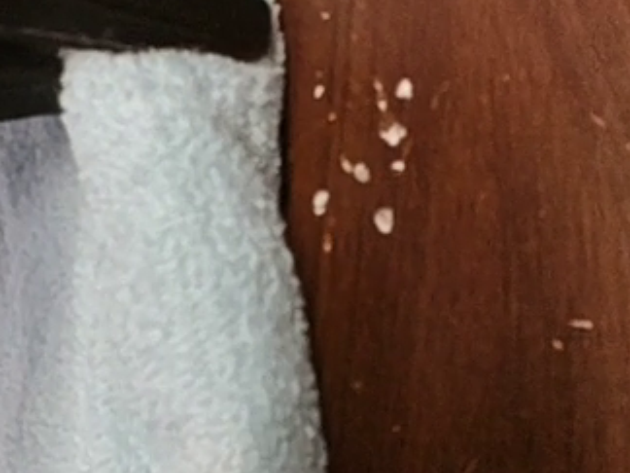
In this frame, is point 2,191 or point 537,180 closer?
point 537,180

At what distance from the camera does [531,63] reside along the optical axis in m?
0.097

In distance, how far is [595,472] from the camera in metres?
0.075

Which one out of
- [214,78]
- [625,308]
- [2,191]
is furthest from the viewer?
[2,191]

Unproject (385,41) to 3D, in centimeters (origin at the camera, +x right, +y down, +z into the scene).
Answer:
(1.3, -3.5, 11.5)

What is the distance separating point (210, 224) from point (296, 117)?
0.039 meters

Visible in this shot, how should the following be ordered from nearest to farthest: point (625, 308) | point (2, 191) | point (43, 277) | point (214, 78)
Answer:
point (625, 308) → point (214, 78) → point (43, 277) → point (2, 191)

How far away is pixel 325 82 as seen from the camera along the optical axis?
120 mm

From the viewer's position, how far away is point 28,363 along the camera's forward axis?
12.7 centimetres

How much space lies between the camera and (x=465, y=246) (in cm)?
9.5

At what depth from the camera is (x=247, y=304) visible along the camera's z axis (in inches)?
3.34

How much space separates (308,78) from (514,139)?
0.143 ft

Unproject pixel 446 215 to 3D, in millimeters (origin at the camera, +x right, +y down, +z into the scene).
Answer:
(20, -3, 99)

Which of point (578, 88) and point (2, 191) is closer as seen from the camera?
point (578, 88)

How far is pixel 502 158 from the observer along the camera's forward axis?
9.6 centimetres

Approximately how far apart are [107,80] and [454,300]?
6.2 cm

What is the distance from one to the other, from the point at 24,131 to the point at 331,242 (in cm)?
8.8

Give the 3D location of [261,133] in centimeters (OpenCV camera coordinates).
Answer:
(-0.9, -1.8, 11.0)

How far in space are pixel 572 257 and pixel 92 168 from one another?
71 millimetres

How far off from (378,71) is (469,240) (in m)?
0.037

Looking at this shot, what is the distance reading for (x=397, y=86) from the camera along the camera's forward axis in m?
0.110

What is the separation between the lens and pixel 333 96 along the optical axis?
118 mm
